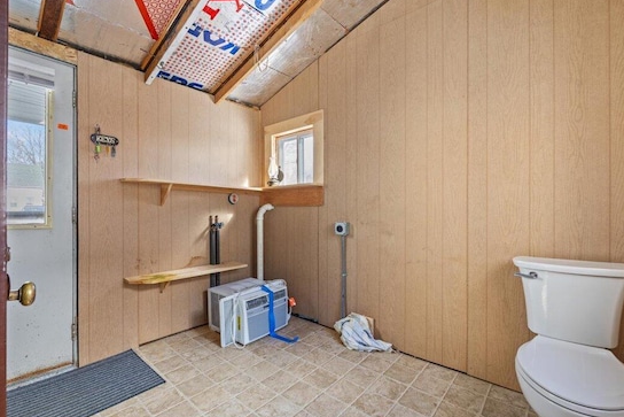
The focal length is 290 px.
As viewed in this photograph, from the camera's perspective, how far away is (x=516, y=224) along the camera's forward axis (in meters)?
1.87

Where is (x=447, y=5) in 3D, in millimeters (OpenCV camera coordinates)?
(974, -1453, 2108)

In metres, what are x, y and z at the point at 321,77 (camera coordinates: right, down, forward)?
(0.10, -1.27, 2.85)

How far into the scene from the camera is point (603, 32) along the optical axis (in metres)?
1.62

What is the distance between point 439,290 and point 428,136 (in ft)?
3.77

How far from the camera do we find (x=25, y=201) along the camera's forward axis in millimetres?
1950

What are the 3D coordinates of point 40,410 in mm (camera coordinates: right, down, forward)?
(-1582, 1178, 1698)

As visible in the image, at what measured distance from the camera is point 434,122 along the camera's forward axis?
2175mm

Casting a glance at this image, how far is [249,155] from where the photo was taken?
3335 millimetres

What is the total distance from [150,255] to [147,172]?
0.72 metres

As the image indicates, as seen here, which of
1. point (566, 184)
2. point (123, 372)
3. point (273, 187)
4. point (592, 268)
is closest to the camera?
point (592, 268)

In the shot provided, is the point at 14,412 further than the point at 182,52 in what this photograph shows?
No

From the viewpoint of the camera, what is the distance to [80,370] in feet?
6.91

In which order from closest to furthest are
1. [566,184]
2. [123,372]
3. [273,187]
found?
1. [566,184]
2. [123,372]
3. [273,187]

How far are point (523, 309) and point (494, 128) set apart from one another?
1177 millimetres

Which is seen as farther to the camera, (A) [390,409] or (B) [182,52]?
(B) [182,52]

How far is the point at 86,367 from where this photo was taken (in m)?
2.15

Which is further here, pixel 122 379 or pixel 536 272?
pixel 122 379

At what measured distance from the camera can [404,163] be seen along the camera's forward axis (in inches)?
91.3

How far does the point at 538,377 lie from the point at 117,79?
3.25 metres

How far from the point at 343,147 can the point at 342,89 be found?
0.54 metres

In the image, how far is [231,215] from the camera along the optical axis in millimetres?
3168

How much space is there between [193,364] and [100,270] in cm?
102
